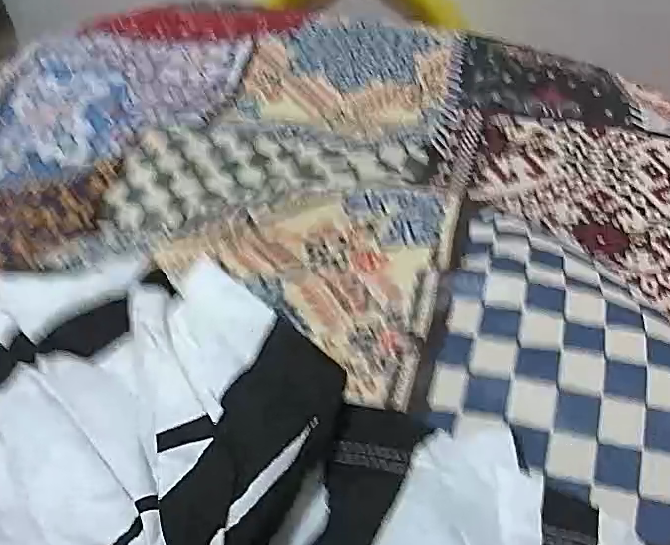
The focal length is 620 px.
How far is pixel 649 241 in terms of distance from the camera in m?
0.334

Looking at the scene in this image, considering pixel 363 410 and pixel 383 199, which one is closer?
pixel 363 410

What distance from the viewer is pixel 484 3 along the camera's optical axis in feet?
3.818

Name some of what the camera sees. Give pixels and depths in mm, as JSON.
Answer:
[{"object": "bedspread", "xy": [555, 372], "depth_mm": 189}]

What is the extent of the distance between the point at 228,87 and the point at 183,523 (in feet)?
1.462

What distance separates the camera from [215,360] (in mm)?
141

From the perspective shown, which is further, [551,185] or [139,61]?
[139,61]

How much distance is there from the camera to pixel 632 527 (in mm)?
149

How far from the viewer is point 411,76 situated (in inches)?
19.13

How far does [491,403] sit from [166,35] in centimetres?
51.0

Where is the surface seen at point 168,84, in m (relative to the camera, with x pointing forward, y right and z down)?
(0.500, -0.131, -0.166)

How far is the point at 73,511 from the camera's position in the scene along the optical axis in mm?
115

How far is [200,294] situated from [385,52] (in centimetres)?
41.0

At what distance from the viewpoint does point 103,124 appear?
461mm

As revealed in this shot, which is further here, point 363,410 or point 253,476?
point 363,410

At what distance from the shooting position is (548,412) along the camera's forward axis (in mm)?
179

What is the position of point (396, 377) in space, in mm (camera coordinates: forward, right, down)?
(198, 20, 33)

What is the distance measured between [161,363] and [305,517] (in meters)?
0.049
